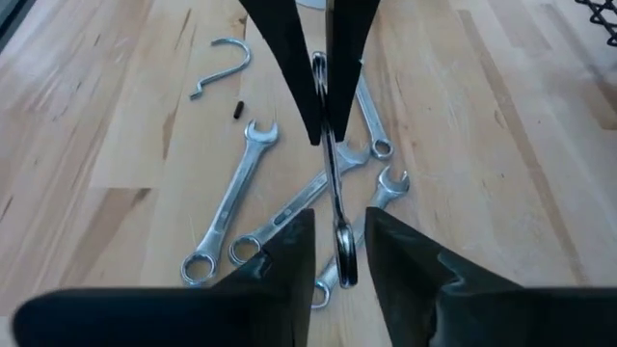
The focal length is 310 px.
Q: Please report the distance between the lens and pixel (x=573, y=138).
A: The camera is 25.6 cm from pixel (x=573, y=138).
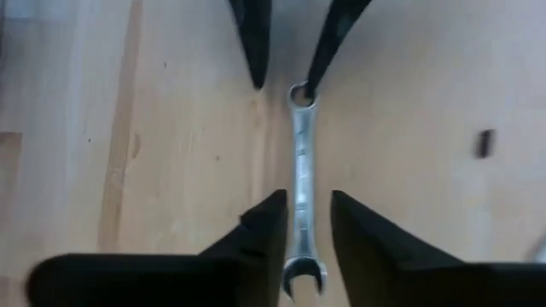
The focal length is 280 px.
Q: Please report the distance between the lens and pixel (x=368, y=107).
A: The camera is 16.5 cm from pixel (x=368, y=107).
